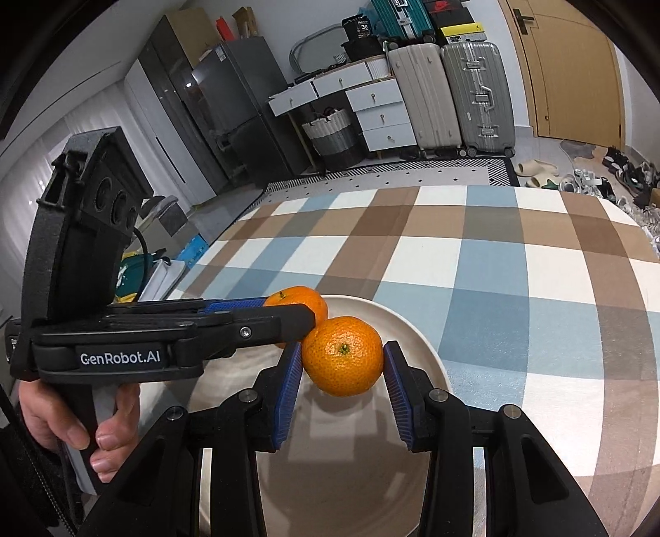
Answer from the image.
<question>How far into the scene is the surface at (494, 208), counting from the camera? (in metres)</question>
<answer>It's roughly 0.24 m from the lens.</answer>
<question>How far into the scene is the surface at (329, 89), counting from the camera? (in metres)</question>
<answer>It's roughly 1.29 m from the lens.</answer>
<question>How far into the scene is the surface at (366, 450), counting from the camera? (in metres)</question>
<answer>It's roughly 0.13 m from the lens.</answer>
<question>How far into the scene is the surface at (389, 143), counting from the camera? (in metres)</question>
<answer>It's roughly 1.49 m from the lens.</answer>
